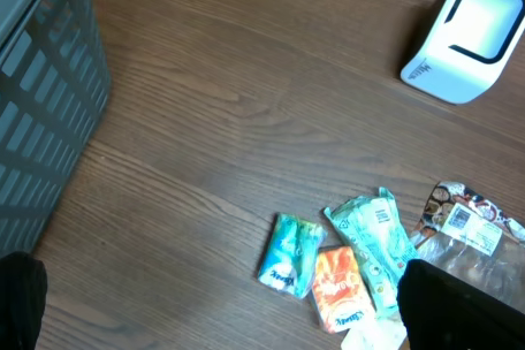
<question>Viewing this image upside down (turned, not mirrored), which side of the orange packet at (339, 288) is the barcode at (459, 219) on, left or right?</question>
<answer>Left.</answer>
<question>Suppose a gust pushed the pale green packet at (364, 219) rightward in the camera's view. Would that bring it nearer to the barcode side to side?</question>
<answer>Yes.</answer>
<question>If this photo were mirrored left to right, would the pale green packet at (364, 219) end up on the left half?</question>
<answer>Yes.</answer>
